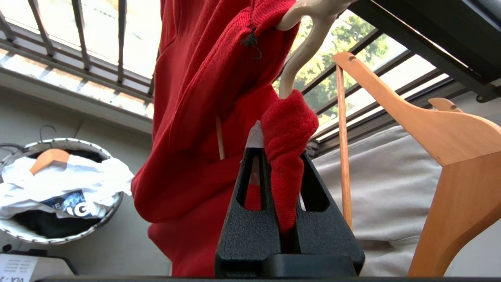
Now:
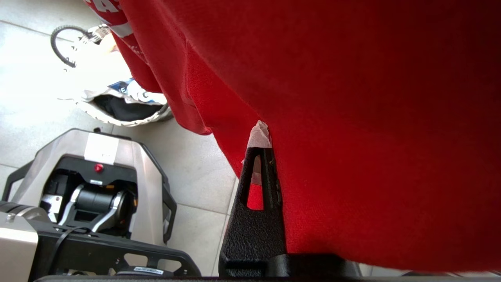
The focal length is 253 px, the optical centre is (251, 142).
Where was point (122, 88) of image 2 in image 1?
[56, 204]
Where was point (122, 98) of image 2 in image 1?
[53, 213]
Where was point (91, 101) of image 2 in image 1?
[11, 218]
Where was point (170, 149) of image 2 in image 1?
[95, 258]
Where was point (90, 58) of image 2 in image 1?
[22, 172]
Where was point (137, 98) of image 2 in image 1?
[72, 213]
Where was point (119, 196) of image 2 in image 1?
out of view
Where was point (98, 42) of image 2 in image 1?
[33, 156]
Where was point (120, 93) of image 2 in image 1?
[53, 209]
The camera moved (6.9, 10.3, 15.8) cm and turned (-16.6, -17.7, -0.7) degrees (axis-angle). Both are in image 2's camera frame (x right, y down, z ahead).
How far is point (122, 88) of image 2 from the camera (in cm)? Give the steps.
Match in image 1: (56, 204)
Lens distortion: small
With the camera's turn undone = (56, 204) rotated by (16.6, 17.7, 0.7) degrees = (162, 124)
Parallax in x = 162 - 122 = 40 px
Pixels from centre = 162 - 251 = -89 px
Depth = (focal length * move right - pixels from centre * move ahead) / parallax = (253 * 6.9 - (-89) * 15.8) / 40 = (1745.7 - (-1406.2)) / 40 = 3151.9 / 40 = 78.8 cm
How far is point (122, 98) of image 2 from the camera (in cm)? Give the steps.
Match in image 1: (53, 213)
Lens distortion: small
With the camera's turn undone = (53, 213) rotated by (16.6, 17.7, 0.7) degrees = (161, 131)
Parallax in x = 161 - 122 = 39 px
Pixels from centre = 161 - 251 = -90 px
Depth = (focal length * move right - pixels from centre * move ahead) / parallax = (253 * 6.9 - (-90) * 15.8) / 39 = (1745.7 - (-1422)) / 39 = 3167.7 / 39 = 81.2 cm
